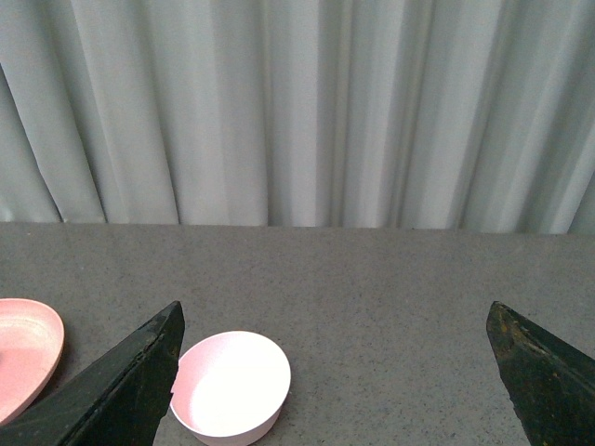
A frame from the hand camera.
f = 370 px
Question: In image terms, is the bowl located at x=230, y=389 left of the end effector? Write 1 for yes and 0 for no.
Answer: 1

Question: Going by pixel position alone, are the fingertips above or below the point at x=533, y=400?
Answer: In the image, the fingertips are above the point at x=533, y=400.

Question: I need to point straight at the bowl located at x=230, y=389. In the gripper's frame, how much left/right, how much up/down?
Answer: The gripper should go 84 millimetres left and 292 millimetres down.

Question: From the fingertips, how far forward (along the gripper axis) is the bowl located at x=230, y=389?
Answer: I'd say 188 millimetres.

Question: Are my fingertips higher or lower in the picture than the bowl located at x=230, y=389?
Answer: In the picture, the fingertips appear higher than the bowl located at x=230, y=389.

